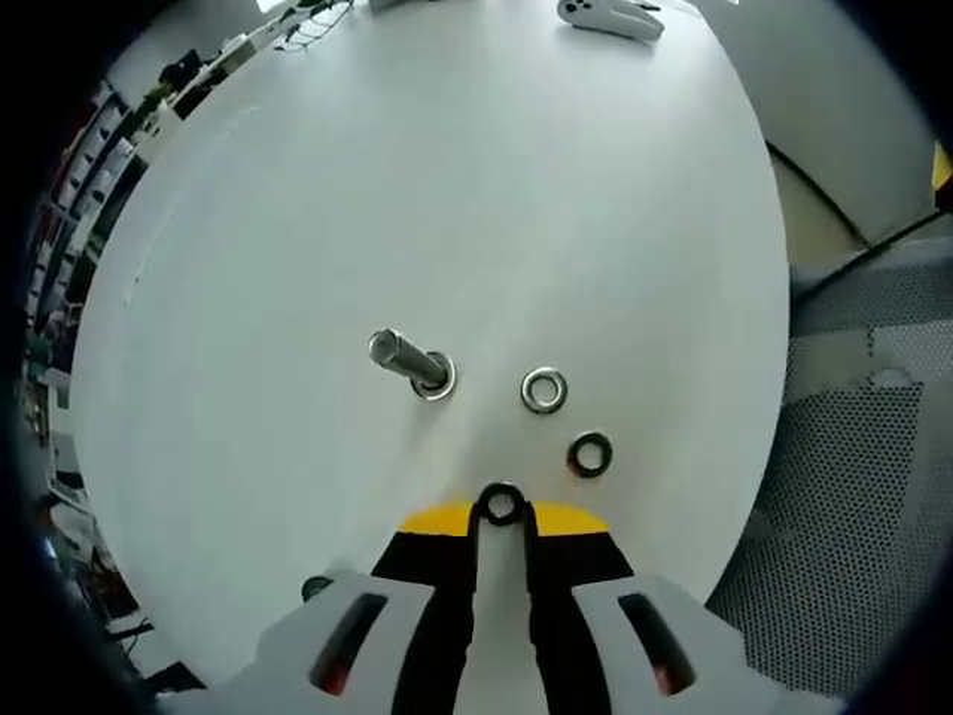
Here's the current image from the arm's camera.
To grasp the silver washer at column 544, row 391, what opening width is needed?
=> 20 mm
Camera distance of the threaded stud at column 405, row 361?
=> 87 mm
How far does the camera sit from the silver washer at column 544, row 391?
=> 133 mm
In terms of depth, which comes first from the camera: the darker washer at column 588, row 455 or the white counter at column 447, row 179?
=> The darker washer
